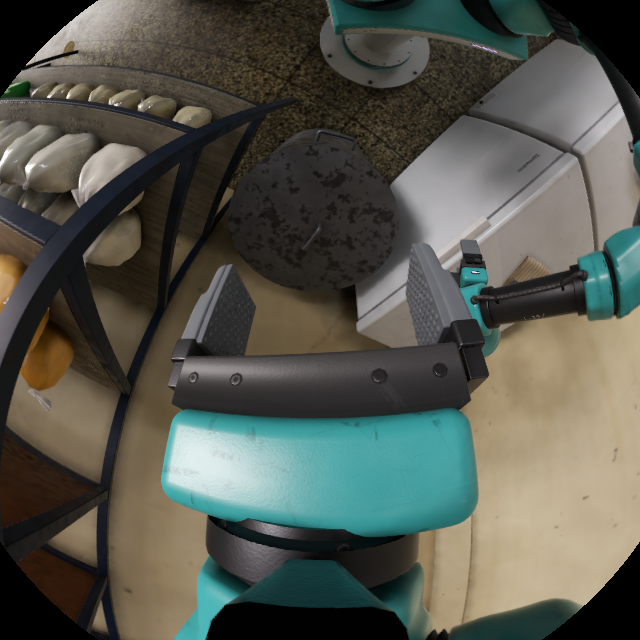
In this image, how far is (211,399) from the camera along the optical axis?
0.065m

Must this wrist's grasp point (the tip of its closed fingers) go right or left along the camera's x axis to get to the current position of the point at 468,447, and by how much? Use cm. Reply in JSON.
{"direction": "right", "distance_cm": 3.5}

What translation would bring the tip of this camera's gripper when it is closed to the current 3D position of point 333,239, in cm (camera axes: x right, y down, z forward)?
(4.4, -25.2, 64.3)

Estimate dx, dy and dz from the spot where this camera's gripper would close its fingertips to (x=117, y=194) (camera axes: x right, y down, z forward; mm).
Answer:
(-212, -106, 24)

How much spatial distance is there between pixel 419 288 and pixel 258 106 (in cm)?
75.6

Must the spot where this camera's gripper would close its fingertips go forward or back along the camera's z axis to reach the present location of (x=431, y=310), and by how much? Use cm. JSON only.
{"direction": "back", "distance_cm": 4.3}

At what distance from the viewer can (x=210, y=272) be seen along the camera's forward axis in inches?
34.94

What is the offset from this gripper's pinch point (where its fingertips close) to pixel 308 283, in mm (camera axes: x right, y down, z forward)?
(-50, -127, 833)

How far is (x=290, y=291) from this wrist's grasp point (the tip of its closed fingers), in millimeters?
991

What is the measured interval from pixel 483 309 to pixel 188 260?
36.48 inches

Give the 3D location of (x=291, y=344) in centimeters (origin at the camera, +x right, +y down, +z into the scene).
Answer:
(-11.7, 10.0, 95.1)

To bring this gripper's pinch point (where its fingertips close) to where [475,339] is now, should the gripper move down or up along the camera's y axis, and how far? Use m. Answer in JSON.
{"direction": "down", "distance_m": 0.030}

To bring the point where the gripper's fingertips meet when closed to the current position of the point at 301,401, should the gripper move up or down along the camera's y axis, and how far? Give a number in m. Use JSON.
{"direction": "down", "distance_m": 0.046}

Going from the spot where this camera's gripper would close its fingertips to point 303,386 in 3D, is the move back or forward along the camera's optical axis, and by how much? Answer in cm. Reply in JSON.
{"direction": "back", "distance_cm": 6.5}

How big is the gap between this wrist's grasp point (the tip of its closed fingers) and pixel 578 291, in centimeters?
28.6

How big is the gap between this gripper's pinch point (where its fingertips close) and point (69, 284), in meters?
0.250

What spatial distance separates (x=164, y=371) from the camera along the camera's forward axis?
0.605 metres

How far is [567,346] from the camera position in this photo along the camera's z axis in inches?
26.33

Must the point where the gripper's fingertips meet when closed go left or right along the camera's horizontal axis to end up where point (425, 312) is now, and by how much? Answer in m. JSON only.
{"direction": "right", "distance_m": 0.044}

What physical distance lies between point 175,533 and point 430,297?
0.792 m
